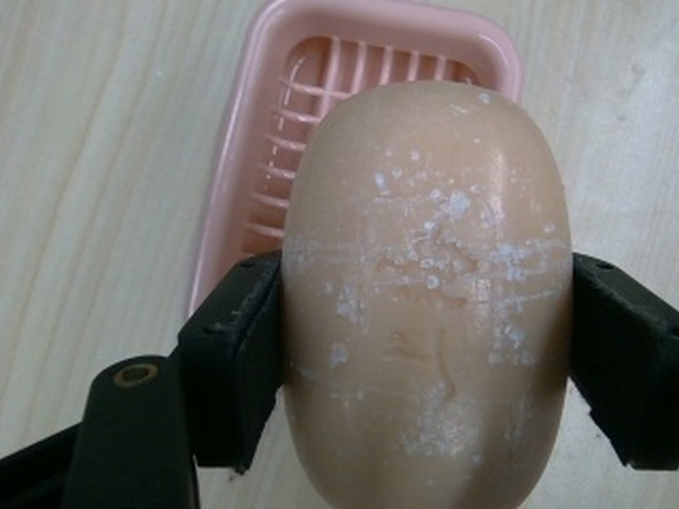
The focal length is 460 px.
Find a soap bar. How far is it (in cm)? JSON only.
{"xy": [427, 240], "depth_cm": 7.4}
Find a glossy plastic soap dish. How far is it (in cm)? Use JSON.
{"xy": [332, 47], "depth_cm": 15.1}
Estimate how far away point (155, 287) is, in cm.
16.9
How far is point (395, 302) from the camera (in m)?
0.073
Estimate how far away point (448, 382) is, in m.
0.073
